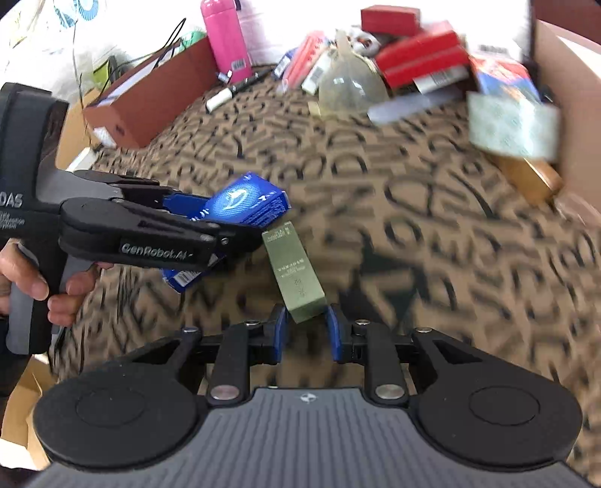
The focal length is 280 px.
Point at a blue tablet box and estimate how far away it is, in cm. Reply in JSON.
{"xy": [248, 202], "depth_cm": 20.6}
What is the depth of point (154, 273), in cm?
22.4
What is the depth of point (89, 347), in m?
0.19
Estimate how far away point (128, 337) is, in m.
0.19
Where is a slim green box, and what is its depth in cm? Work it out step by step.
Location: (295, 270)
Endpoints: (276, 280), (311, 264)
Size in pixels = √((311 − 276)² + (280 − 264)²) = 38 px
Real size ≈ 2.1 cm
Distance from the camera = focal length × real size / size in pixels = 280 × 2.1 / 38 = 15.5 cm
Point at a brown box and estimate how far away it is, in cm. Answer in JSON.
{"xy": [150, 97], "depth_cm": 37.0}
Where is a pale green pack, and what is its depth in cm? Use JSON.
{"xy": [511, 124], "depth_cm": 15.9}
